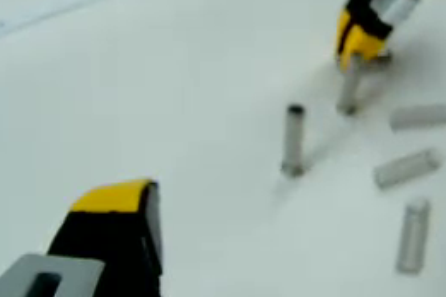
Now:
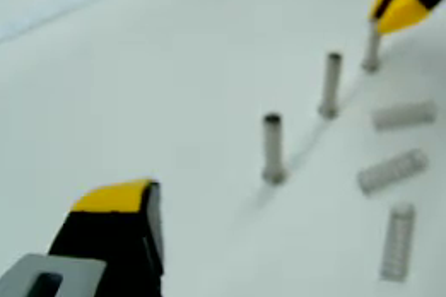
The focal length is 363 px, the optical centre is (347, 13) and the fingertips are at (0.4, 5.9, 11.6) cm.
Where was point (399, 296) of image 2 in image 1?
[411, 290]
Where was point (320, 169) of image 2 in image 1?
[338, 165]
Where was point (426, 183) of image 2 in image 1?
[440, 181]
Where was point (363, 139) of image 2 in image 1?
[379, 136]
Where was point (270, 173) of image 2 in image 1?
[290, 165]
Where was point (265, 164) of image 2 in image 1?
[285, 157]
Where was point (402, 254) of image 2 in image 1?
[416, 249]
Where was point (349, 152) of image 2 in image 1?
[366, 149]
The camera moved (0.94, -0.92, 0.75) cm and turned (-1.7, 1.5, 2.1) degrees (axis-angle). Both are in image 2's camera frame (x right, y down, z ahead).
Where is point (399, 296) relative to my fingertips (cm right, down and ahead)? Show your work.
Match in image 1: (411, 290)
Lens distortion: too large to triangulate
Depth ~ 15.8 cm
Right of the camera ~ 2.9 cm
Down from the camera ~ 16.1 cm
Offset = (right, down, depth) - fingertips = (2.9, 16.1, 15.8) - (0.4, 5.9, 11.6) = (2.5, 10.2, 4.2) cm
Between the fingers? no
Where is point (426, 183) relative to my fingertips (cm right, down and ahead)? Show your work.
Match in image 1: (440, 181)
Lens distortion: large, but it mostly cancels out here
With the camera's turn undone = (440, 181) rotated by (1.7, -1.5, -2.1) degrees = (435, 164)
Disparity in y = 164 - 183 = -19 px
Pixels from centre = 164 - 13 = 151 px
Depth = (focal length * move down - pixels from centre * move ahead) / disparity = (363 * (-0.92) - 151 * 0.75) / (-19) = (-333.96 - 113.25) / (-19) = -447.21 / (-19) = 23.5 cm
Right of the camera ~ 5.6 cm
Down from the camera ~ 12.2 cm
Offset = (right, down, depth) - fingertips = (5.6, 12.2, 23.5) - (0.4, 5.9, 11.6) = (5.2, 6.3, 11.9) cm
Between the fingers? no
